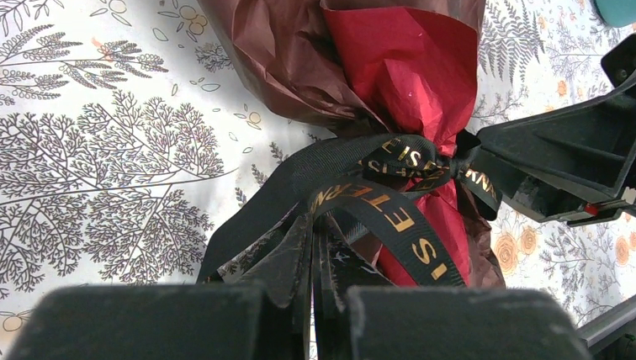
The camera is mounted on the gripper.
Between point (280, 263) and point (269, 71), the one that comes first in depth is point (280, 263).
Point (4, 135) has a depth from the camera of 0.168 metres.
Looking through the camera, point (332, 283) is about 0.077 metres away.
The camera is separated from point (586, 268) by 0.426 metres.
